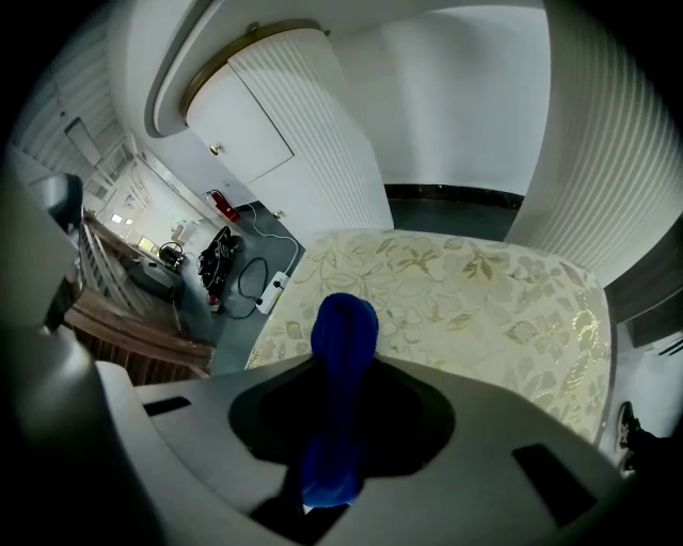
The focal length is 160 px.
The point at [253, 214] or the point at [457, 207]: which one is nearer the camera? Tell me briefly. Closer: the point at [457, 207]
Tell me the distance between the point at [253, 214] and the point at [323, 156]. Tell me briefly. Close to 151.9 centimetres.
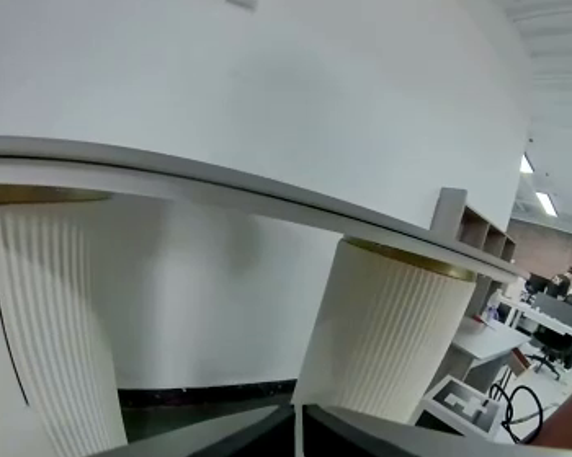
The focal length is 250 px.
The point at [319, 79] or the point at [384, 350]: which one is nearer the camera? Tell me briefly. Closer: the point at [384, 350]
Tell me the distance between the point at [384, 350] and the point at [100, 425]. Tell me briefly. Close to 52.4 centimetres.
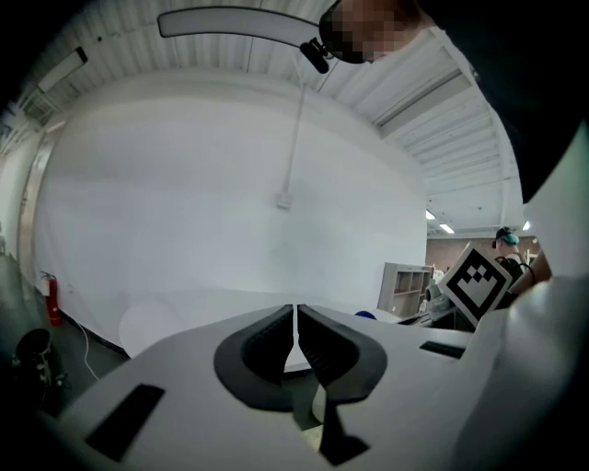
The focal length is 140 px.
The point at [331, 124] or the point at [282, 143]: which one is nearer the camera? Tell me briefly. Closer: the point at [282, 143]
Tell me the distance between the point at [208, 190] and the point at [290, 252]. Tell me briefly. Close to 62.8 centimetres.
